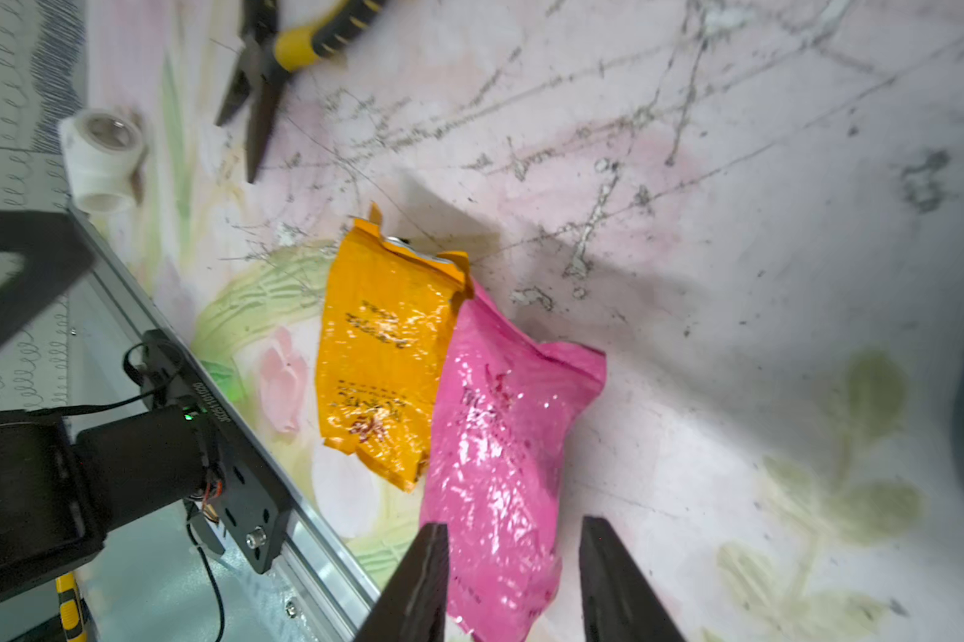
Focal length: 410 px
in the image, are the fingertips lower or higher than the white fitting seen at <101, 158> Lower
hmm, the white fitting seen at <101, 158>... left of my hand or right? Left
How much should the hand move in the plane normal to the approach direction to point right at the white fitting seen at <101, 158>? Left: 29.0 cm; up: 4.6 cm
